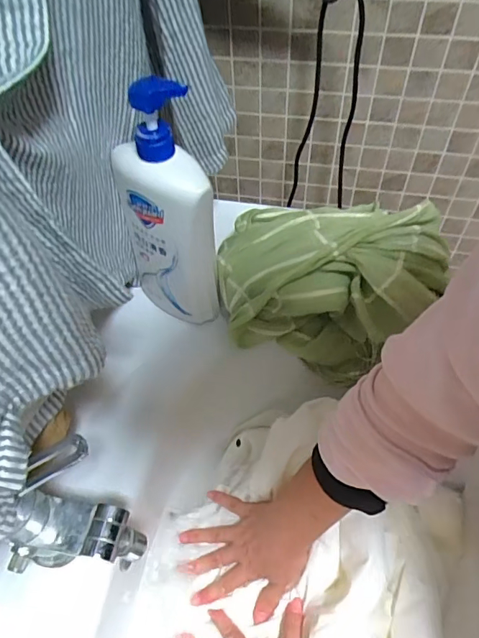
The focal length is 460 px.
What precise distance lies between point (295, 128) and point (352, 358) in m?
0.41

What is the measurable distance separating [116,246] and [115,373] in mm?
155

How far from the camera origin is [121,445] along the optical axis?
1.806ft

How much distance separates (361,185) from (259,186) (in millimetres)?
179

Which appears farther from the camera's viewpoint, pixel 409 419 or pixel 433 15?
pixel 433 15

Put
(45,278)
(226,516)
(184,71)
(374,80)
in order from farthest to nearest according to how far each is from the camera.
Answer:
(374,80) > (226,516) > (184,71) > (45,278)

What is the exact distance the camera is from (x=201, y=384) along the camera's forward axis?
60.2cm

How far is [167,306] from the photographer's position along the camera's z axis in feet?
1.98

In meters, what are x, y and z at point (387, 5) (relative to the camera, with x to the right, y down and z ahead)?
(0.183, -0.388, 0.573)

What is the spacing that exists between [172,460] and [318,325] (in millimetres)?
254

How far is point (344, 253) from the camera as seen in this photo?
1.657ft

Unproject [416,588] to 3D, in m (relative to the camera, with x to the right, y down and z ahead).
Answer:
(0.163, 0.247, 0.426)

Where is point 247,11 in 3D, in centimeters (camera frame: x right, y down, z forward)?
(1.1, -40.1, 60.6)

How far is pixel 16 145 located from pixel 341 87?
510 millimetres

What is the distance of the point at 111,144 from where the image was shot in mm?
464

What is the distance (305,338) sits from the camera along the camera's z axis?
0.56 meters

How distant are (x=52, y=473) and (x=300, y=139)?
0.63 metres

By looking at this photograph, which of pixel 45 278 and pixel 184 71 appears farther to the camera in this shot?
pixel 184 71

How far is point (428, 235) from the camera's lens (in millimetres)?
531

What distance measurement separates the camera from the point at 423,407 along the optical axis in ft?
1.01

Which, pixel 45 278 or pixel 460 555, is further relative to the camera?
pixel 460 555

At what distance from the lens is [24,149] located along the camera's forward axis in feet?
1.11

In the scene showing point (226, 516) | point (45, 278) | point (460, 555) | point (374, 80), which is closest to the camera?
point (45, 278)
